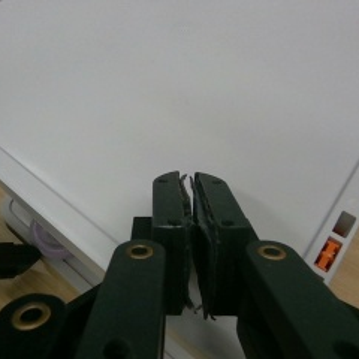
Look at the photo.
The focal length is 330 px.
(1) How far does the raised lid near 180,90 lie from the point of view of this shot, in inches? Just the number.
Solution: 5.8
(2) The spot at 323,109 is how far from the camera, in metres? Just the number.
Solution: 0.134
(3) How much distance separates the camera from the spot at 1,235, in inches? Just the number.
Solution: 11.3
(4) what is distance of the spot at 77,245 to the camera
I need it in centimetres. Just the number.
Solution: 10.4
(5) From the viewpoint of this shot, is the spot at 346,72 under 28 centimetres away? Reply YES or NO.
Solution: YES
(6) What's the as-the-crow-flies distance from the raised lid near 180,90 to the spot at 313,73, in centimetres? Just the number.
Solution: 6.2
